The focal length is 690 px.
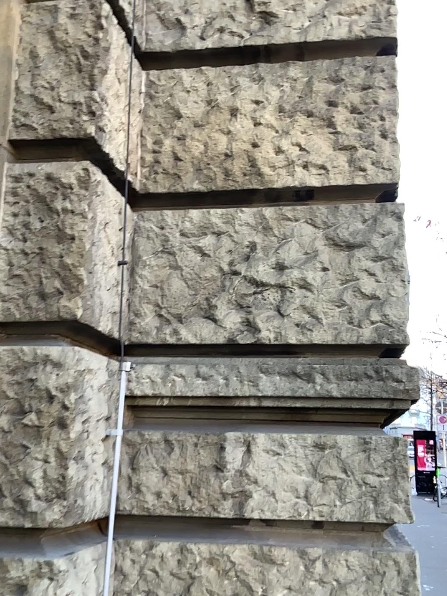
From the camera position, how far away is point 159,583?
6.53 feet

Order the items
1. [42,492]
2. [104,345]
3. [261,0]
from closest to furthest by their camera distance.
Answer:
[42,492] → [104,345] → [261,0]

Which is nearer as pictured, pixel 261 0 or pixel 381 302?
pixel 381 302

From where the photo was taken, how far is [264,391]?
6.73ft

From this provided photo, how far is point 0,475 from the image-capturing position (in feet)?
5.63

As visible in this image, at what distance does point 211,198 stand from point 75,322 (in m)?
0.65

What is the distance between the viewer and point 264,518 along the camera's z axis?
6.60 feet

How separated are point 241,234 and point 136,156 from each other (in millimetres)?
452

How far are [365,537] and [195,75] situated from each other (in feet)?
5.14

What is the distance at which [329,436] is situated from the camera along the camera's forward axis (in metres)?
1.98

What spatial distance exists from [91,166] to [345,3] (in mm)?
1071

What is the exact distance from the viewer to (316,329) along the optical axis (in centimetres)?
209

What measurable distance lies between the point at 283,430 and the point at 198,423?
26 centimetres

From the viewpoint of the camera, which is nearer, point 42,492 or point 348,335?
point 42,492

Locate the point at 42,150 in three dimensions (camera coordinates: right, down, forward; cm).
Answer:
(-51, -42, 194)

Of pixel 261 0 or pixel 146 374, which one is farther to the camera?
pixel 261 0

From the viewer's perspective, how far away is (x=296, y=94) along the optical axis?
2.26 meters

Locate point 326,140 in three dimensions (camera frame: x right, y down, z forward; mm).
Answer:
(328, -504, 2202)

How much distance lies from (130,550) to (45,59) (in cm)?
144

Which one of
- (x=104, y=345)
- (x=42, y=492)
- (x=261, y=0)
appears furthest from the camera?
(x=261, y=0)

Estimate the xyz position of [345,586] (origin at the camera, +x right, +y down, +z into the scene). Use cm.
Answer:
(33, 79, 191)

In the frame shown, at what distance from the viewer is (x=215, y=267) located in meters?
2.19

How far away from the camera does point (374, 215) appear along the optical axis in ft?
7.04
